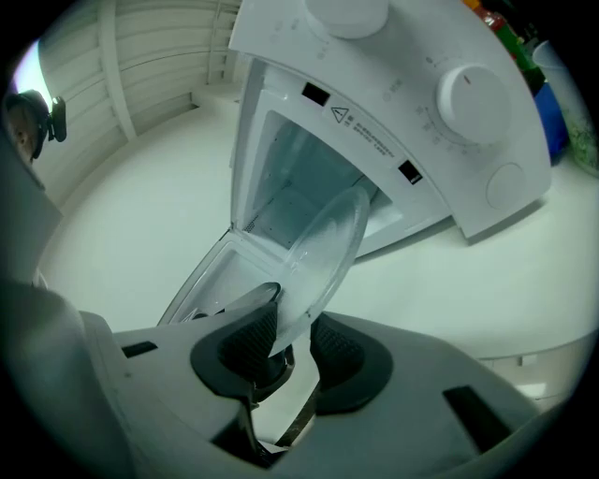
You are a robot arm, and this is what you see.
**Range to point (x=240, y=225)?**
12.5 inches, roughly.

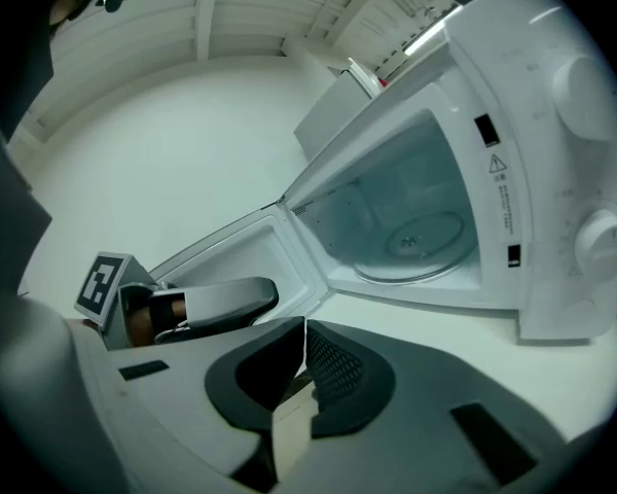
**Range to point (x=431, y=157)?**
9.8 inches, roughly.

